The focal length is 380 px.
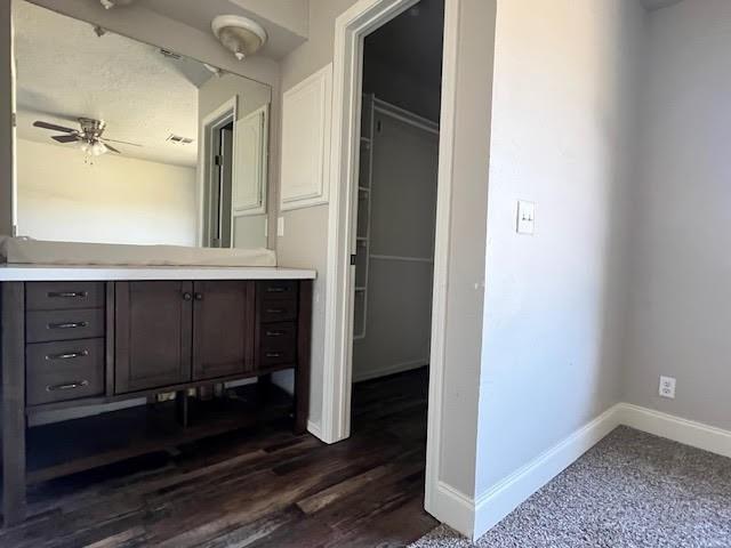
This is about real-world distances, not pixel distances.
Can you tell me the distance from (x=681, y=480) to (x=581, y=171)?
1.48 meters

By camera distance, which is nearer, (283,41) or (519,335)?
(519,335)

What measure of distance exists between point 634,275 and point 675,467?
1.05 metres

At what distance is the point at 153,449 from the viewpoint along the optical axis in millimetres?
1614

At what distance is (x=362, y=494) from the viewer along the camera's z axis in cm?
155

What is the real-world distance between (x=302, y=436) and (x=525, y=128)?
1816 mm

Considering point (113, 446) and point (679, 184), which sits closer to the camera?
point (113, 446)

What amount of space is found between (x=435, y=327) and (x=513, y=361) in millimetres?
326

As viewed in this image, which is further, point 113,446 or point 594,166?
point 594,166

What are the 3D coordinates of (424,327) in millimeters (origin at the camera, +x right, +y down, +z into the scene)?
(545, 492, 3496)

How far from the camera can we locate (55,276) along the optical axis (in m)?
1.32

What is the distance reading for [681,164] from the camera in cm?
213

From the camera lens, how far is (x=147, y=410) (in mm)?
1957

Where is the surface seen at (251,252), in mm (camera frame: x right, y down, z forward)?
(-672, -125, 2230)

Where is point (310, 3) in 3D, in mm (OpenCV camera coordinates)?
(-309, -1505, 2102)

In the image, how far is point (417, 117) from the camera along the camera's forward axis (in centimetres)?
321

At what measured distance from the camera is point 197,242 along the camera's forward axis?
6.90 feet

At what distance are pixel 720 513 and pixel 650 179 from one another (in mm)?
1705

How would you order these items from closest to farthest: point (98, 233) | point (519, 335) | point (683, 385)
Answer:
point (519, 335) → point (98, 233) → point (683, 385)

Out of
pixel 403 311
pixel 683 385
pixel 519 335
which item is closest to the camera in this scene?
pixel 519 335

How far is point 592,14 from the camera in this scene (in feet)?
5.82

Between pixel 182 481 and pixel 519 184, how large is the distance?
1811 mm

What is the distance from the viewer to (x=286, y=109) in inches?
90.0
